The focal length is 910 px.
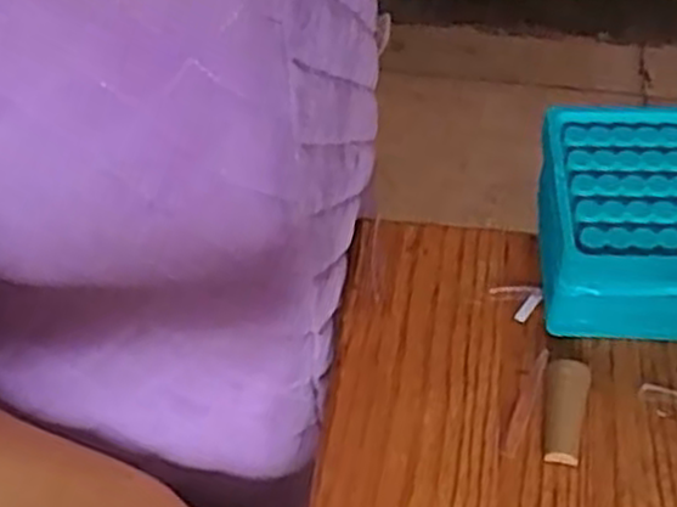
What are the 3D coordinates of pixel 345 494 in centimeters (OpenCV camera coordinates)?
(0.3, 10.8, 41.0)

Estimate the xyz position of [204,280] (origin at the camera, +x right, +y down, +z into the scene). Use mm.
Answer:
(-55, 11, 373)

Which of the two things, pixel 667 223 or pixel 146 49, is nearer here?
pixel 146 49

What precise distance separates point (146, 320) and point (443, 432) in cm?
14.8

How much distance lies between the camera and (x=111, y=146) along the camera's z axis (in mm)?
331

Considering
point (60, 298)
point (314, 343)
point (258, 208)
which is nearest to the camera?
point (258, 208)

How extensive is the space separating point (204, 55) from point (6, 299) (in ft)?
0.554

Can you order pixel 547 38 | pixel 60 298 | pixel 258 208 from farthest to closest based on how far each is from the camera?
1. pixel 547 38
2. pixel 60 298
3. pixel 258 208

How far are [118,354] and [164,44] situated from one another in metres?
0.169

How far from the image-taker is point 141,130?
323mm

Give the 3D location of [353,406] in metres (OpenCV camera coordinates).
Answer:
(0.007, 0.074, 0.438)

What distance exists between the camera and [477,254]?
0.490 meters

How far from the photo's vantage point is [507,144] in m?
1.209

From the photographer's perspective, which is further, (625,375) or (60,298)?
(625,375)

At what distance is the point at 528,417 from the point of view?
43.3 centimetres

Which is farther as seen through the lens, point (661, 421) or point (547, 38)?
point (547, 38)

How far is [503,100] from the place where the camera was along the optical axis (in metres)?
1.250

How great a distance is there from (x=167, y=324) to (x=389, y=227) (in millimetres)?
155

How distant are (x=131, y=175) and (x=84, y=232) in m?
0.041

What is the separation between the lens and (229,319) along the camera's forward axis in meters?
0.388

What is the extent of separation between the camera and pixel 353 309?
471mm

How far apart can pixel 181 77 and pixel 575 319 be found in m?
0.231

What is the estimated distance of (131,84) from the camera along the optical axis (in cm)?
31.1
